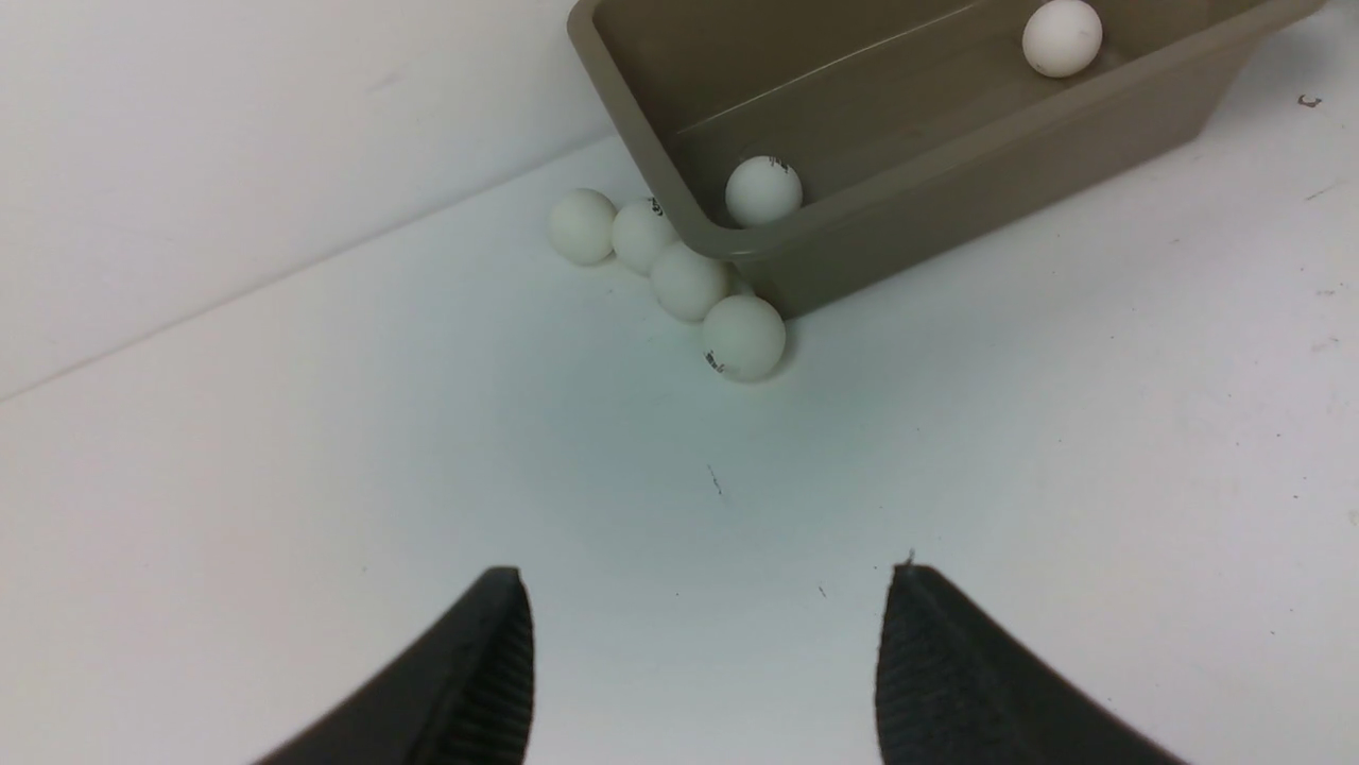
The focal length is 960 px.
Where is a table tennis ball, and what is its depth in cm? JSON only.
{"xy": [761, 187], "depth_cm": 46.2}
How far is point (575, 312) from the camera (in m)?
0.50
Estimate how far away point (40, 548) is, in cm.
47.6
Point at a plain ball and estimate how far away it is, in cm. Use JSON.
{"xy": [582, 214], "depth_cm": 50.6}
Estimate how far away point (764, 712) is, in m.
0.36
